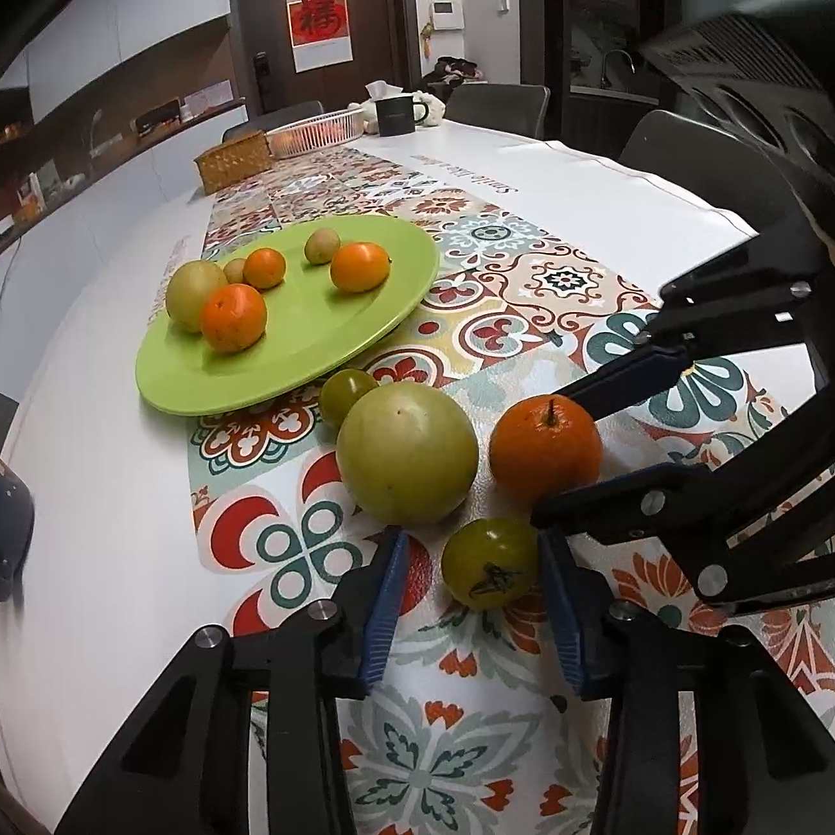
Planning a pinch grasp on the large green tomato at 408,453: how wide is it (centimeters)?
4.6cm.
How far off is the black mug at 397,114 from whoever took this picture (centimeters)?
63.0cm.
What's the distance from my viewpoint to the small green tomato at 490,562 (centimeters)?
10.7cm.
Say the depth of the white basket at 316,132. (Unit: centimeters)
62.2cm.
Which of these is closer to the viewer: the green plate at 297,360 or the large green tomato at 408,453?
The large green tomato.
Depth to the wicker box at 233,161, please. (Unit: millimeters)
546mm.
